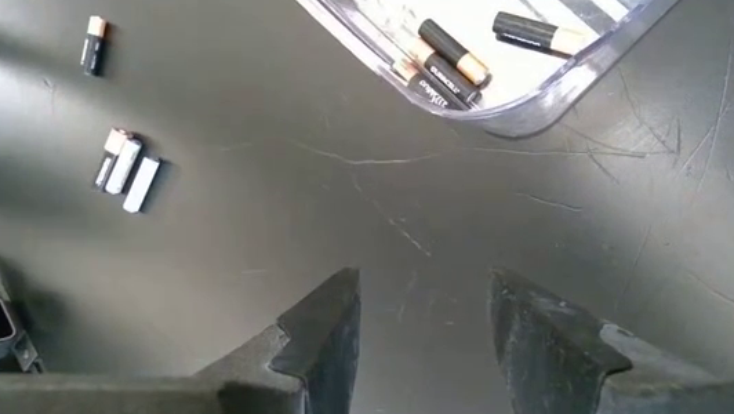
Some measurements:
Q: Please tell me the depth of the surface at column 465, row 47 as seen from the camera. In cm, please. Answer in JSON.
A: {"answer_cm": 23.6}
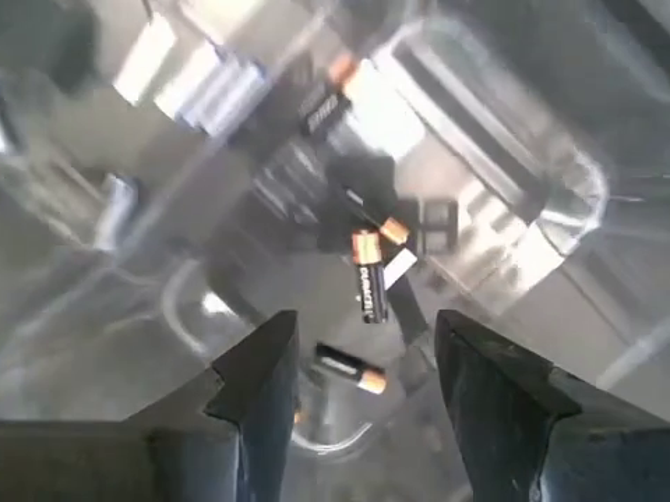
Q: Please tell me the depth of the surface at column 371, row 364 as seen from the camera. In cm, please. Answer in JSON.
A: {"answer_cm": 26.5}
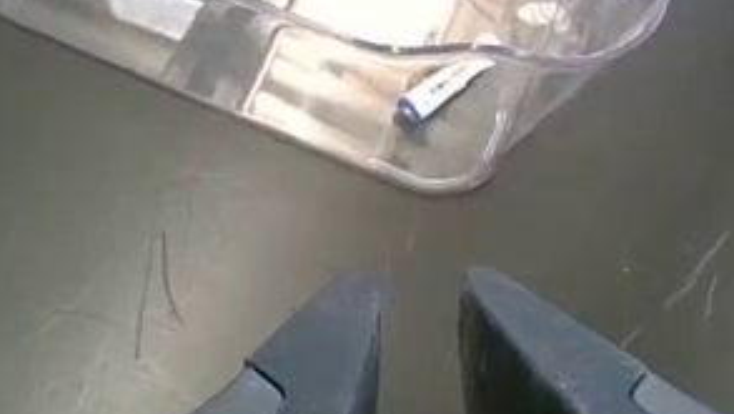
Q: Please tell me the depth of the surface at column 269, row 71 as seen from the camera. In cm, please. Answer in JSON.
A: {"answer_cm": 28.1}
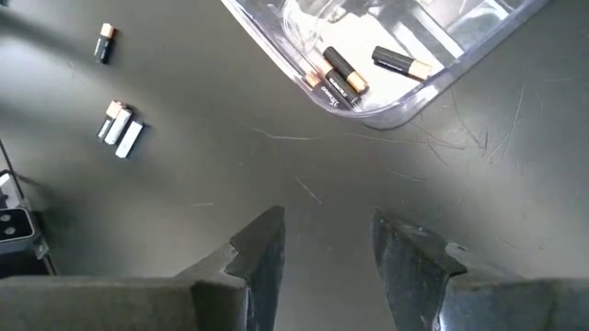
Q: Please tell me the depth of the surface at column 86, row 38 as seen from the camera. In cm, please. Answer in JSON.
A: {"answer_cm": 35.7}
